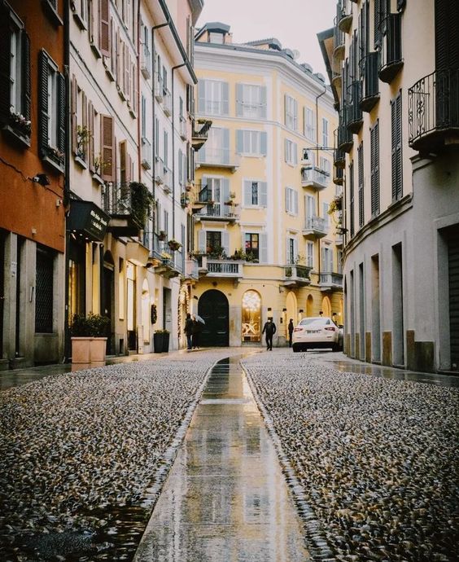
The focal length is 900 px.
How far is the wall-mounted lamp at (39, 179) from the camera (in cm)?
1823.4
